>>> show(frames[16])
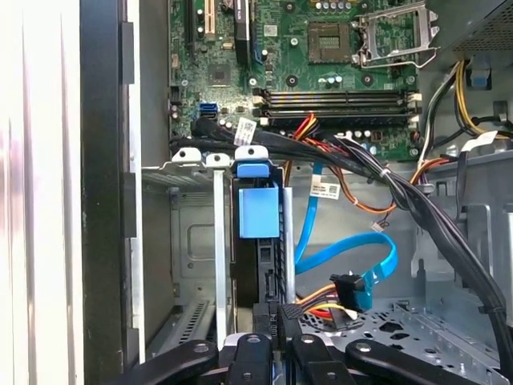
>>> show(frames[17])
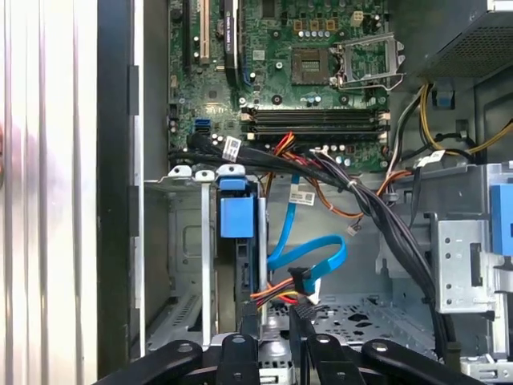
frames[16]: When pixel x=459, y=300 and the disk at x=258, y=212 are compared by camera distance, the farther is pixel x=459, y=300.
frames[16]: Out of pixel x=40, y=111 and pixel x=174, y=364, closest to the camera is pixel x=174, y=364.
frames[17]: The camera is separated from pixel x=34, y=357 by 0.36 m.
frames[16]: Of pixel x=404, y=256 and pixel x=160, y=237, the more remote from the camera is pixel x=404, y=256.
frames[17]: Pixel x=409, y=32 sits 0.32 m from the camera.
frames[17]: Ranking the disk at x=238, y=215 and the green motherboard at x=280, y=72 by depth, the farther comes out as the green motherboard.
